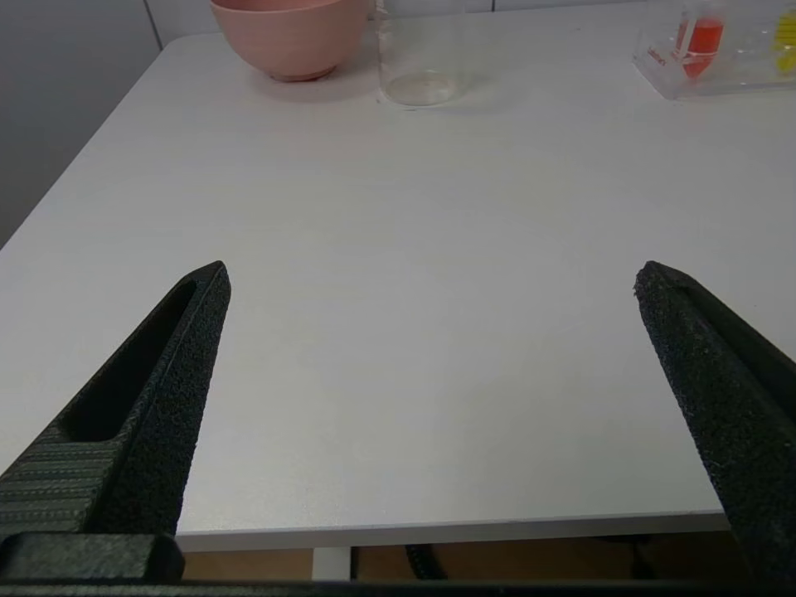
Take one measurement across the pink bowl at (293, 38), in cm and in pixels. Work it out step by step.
Physical size ≈ 12.0 cm
Edge pixels: (228, 40), (360, 40)
Apparent size = 360 − 228 = 132 px
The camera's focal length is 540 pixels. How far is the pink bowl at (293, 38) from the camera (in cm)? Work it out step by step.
Distance = focal length × physical size / apparent size = 540 × 12.0 / 132 = 49.1 cm
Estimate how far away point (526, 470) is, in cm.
22.4
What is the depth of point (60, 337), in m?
0.299
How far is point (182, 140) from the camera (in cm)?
44.5
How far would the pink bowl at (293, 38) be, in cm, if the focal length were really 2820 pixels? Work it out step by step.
Distance = focal length × physical size / apparent size = 2820 × 12.0 / 132 = 256.4 cm
